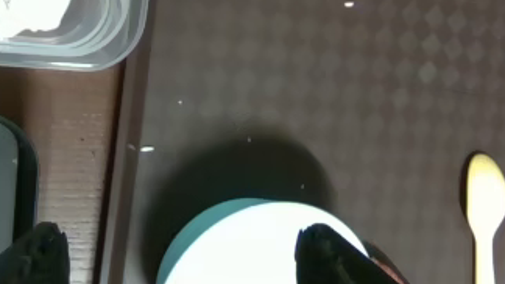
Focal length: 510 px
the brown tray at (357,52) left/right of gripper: right
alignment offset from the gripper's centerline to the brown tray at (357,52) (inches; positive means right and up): [4, -2]
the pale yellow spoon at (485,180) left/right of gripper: right
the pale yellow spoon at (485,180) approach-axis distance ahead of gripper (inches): 8
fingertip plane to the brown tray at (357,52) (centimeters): 21
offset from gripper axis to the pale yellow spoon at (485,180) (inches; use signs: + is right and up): [8, -5]
